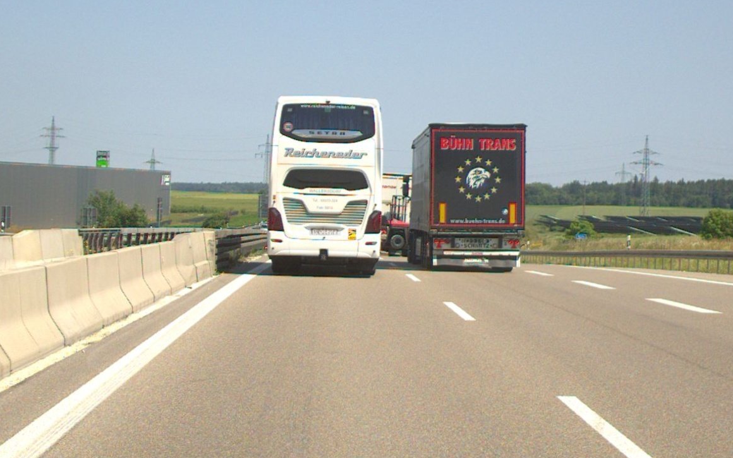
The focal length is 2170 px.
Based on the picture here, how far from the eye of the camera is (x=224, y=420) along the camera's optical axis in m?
15.1

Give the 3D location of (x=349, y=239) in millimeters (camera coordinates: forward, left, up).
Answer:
(46670, 375, -228)

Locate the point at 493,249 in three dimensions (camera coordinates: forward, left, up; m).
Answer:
(56.92, -3.33, -0.52)

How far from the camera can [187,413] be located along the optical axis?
15.4 meters

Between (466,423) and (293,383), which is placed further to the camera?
(293,383)

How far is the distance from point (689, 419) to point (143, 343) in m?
8.83

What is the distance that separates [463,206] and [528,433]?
42477 mm

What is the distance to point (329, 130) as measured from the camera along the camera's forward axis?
46639mm

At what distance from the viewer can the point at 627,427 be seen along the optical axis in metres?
14.9

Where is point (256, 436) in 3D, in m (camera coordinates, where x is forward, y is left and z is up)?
(14.01, 0.71, -1.33)

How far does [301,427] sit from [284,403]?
1.71 m

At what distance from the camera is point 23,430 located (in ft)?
46.4

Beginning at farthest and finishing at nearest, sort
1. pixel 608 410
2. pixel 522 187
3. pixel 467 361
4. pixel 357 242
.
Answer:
pixel 522 187, pixel 357 242, pixel 467 361, pixel 608 410

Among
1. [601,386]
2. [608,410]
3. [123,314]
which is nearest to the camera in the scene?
[608,410]

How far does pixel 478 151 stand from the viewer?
56.7 m

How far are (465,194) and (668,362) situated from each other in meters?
36.0

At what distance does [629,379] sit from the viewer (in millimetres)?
18974

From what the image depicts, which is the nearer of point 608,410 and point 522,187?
point 608,410

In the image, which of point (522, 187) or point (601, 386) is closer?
point (601, 386)

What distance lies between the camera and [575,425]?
14.9m

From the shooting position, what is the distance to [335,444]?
13638 mm

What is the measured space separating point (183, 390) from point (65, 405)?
1714mm

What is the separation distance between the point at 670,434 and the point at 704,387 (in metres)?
3.91
